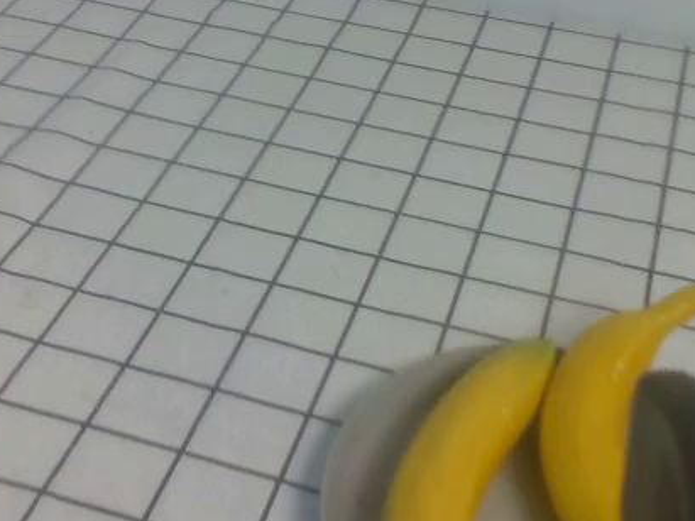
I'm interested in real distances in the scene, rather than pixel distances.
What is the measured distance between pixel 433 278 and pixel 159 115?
23.4 centimetres

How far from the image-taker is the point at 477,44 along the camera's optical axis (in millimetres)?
762

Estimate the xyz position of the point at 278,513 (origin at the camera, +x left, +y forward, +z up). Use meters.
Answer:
(0.031, 0.458, -0.113)

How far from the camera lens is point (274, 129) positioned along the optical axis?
67.8 centimetres

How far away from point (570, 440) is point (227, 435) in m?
0.160

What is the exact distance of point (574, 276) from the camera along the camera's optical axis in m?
0.578

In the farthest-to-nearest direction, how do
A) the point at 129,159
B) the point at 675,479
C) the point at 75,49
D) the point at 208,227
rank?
the point at 75,49, the point at 129,159, the point at 208,227, the point at 675,479

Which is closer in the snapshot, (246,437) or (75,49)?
(246,437)

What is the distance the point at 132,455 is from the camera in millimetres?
480

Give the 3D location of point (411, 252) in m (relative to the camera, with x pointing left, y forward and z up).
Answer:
(-0.037, 0.589, 0.004)

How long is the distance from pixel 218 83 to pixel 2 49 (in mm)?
165

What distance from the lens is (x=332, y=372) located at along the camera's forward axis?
20.51 inches

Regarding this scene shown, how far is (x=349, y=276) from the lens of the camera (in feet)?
1.884

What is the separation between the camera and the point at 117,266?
22.69 inches

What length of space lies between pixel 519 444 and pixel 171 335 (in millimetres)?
187

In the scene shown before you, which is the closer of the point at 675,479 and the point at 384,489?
the point at 675,479

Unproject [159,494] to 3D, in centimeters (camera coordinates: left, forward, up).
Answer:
(8.5, 46.4, -10.6)

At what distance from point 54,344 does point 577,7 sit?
17.93 inches

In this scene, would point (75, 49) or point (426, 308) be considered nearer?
point (426, 308)

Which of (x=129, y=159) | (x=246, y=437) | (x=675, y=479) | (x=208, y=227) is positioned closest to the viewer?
(x=675, y=479)

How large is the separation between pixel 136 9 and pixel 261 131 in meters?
0.191

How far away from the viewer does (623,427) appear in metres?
0.443

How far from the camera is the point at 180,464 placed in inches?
18.74
